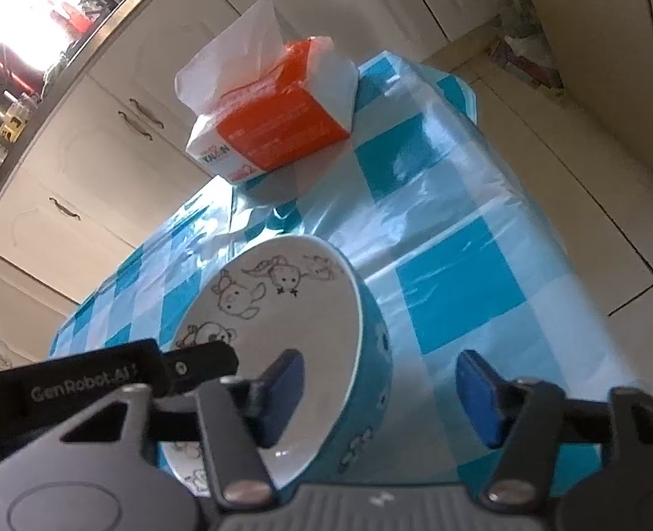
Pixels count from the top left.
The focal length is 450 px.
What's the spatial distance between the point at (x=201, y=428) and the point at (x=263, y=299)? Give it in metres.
Close to 0.135 m.
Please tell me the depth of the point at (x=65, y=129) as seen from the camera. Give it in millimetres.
Close to 999 mm.
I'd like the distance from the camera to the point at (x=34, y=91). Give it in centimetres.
Roughly 117.6 cm.
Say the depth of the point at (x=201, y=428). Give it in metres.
0.076 m or so.
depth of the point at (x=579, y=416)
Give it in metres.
Around 0.075 m.
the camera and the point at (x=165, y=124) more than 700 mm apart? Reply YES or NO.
YES
